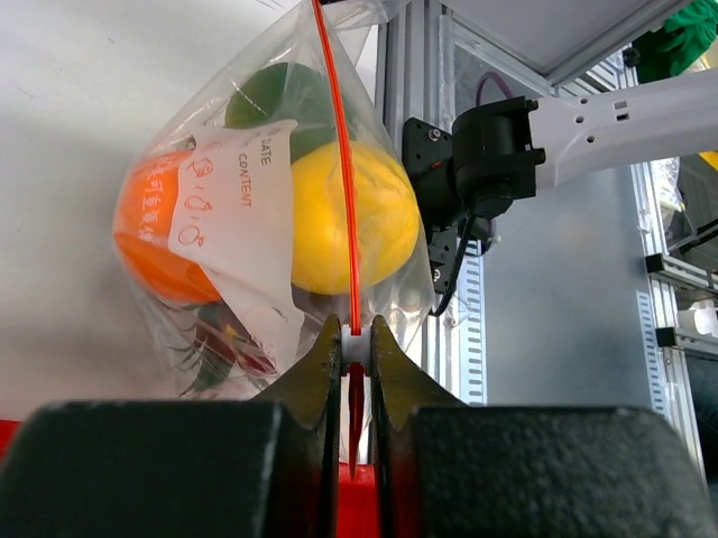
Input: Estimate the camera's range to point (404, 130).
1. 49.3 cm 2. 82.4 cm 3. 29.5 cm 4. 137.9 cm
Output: 1.
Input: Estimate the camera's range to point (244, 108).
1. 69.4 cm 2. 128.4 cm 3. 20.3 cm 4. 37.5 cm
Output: 3.
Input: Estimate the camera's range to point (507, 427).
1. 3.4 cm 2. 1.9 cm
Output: 1.
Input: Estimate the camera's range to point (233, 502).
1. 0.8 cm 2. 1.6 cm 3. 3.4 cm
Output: 3.
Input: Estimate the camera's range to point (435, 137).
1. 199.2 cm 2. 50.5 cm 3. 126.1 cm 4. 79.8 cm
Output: 2.
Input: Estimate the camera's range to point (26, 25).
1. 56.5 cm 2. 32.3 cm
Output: 2.
